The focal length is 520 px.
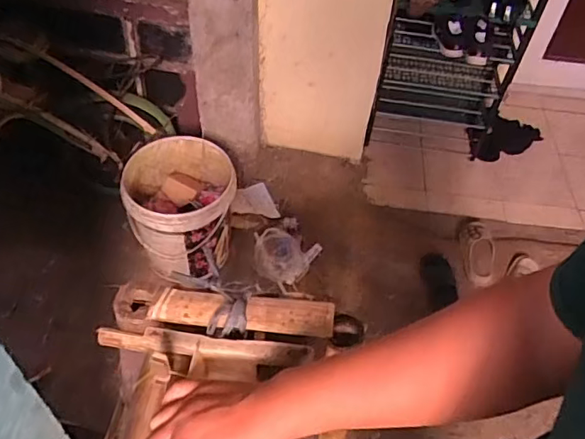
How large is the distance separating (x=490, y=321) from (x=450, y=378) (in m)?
0.06

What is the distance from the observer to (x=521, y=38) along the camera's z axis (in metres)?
1.91

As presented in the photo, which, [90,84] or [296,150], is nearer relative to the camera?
[90,84]

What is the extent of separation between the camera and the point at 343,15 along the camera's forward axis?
1.54m

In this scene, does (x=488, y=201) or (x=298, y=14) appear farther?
(x=488, y=201)

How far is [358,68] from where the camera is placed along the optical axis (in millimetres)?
1733

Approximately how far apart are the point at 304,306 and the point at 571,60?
2281 mm

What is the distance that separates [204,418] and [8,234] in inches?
59.77

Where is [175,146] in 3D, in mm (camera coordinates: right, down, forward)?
(-350, -224, 1582)

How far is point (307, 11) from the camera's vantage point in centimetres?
154.6

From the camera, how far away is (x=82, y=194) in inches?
72.14

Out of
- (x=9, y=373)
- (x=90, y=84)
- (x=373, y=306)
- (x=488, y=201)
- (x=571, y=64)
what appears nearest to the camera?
(x=9, y=373)

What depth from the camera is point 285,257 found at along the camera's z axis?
5.777ft

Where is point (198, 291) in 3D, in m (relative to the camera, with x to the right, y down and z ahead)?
(-0.112, 0.085, 0.654)

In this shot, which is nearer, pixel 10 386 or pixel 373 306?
pixel 10 386

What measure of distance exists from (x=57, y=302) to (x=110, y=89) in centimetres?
67.1

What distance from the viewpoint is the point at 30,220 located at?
179.5cm

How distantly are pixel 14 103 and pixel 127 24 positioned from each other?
0.40m

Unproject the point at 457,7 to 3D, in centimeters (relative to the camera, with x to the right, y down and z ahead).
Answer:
(61.8, -79.6, 185.7)

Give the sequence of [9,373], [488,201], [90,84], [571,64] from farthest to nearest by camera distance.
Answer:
[571,64]
[488,201]
[90,84]
[9,373]

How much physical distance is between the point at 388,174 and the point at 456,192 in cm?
27.6

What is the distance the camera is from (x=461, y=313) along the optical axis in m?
0.46

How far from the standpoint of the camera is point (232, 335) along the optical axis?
617 mm
